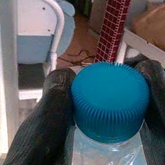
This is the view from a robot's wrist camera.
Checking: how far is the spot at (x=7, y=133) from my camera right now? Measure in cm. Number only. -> 56
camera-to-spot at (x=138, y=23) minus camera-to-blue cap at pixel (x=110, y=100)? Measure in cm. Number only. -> 114
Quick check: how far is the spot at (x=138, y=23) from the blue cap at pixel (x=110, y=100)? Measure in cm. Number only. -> 124
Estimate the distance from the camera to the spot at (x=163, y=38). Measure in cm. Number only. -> 111
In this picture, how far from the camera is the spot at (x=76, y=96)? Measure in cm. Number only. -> 8
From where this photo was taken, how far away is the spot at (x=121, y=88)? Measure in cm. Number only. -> 8
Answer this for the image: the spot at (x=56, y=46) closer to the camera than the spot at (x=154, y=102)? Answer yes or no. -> no
